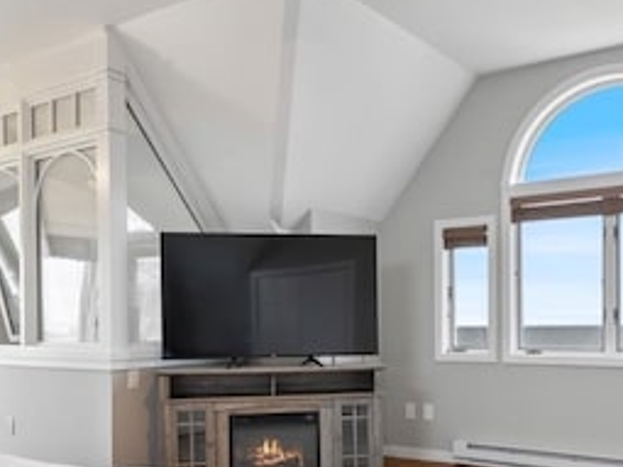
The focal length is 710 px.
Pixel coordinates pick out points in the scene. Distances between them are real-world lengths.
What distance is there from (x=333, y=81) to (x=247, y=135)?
2.15ft

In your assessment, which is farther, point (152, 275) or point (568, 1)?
point (152, 275)

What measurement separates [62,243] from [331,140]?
1.96 metres

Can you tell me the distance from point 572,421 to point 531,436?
1.06 ft

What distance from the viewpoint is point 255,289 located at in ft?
15.7

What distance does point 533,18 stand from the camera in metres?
4.31

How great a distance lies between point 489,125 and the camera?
524 cm

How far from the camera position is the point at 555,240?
492 cm

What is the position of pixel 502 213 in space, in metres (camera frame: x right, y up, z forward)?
(1.38, 0.13, 5.11)

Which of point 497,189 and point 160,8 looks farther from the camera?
point 497,189

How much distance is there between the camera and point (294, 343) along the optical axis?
188 inches

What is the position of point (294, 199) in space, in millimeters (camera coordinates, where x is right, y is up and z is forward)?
(-104, 217, 5070)

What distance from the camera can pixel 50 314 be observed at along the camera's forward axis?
5.03 m

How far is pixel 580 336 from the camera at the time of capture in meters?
4.77

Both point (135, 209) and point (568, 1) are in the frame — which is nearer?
point (568, 1)

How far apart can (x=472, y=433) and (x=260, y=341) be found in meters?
1.73

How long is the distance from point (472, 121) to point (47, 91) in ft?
9.75

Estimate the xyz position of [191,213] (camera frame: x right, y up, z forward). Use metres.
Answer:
(-0.83, 0.11, 5.20)

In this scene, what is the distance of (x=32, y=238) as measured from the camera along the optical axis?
515 cm

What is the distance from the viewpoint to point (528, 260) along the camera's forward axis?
5.03m

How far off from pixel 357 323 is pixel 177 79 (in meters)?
1.96
